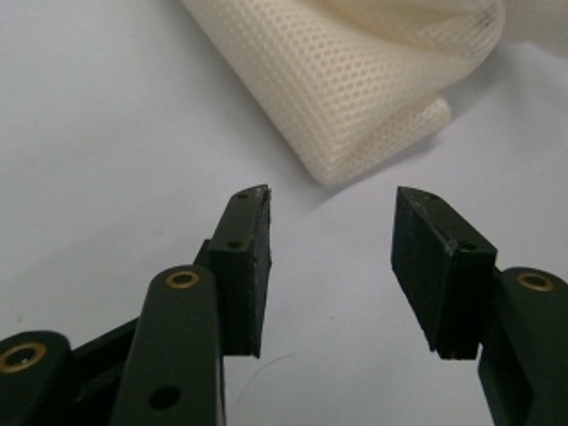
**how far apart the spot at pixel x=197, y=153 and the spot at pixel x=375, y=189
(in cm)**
8.7 cm.

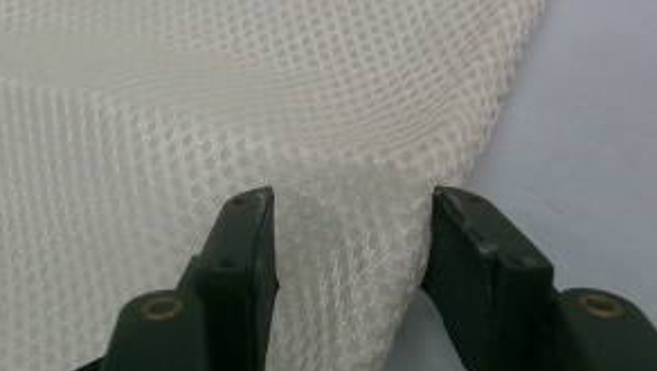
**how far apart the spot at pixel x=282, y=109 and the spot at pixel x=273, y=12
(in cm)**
4.1 cm.

